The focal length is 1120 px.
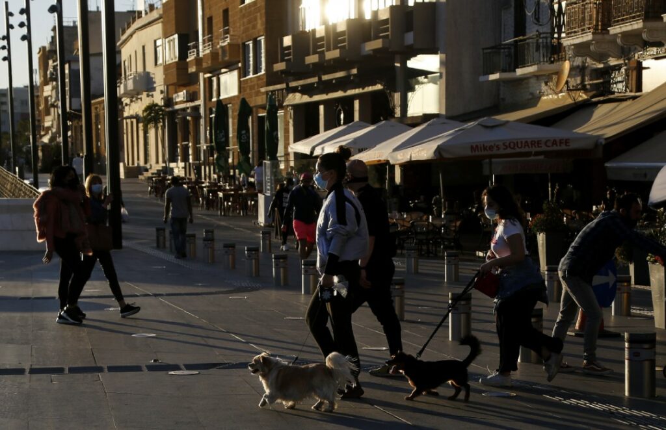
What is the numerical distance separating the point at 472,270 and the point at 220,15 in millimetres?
36643

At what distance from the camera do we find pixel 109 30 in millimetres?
23609

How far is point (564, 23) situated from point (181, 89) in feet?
130

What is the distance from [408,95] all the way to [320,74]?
5253mm

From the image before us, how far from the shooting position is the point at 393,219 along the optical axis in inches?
930

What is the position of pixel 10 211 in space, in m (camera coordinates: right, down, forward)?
(-6.89, -0.08, 24.00)

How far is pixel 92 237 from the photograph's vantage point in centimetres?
1314

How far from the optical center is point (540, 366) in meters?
10.1

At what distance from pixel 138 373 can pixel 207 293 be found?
6381 mm

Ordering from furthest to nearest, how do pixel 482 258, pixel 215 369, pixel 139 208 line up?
pixel 139 208 → pixel 482 258 → pixel 215 369

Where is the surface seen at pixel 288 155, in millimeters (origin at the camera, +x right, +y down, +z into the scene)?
(-1822, -2434, 45938)

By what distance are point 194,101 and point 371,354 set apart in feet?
168

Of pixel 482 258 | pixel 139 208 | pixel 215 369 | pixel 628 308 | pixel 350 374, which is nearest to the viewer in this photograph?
pixel 350 374

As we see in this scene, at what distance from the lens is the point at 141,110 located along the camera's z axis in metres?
77.2

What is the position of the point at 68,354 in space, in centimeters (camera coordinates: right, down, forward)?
(-251, 133, 1066)

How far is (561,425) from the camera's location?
7781 mm

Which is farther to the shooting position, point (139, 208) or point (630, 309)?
point (139, 208)

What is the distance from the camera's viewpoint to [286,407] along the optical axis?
828 centimetres

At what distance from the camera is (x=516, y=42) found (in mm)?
30141

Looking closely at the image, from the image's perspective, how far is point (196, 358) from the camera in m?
10.5

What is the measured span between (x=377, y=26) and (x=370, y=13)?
7.45ft

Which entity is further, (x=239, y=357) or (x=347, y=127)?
(x=347, y=127)
